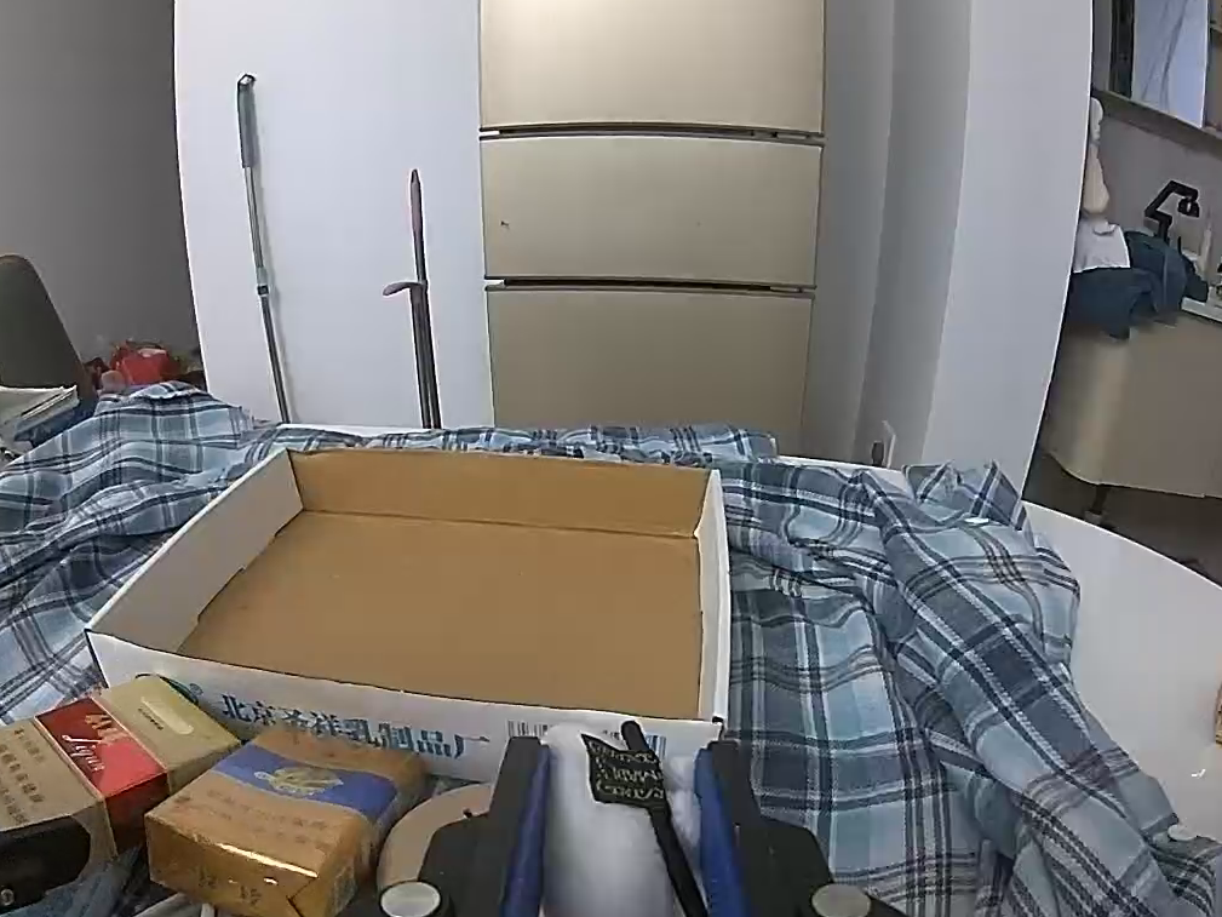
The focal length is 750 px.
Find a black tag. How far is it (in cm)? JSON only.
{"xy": [618, 775], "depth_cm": 11.2}
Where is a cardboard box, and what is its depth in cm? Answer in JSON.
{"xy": [101, 758], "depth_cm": 17.6}
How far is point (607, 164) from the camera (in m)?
1.00
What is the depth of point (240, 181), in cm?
146.5
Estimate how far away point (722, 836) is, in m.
0.09
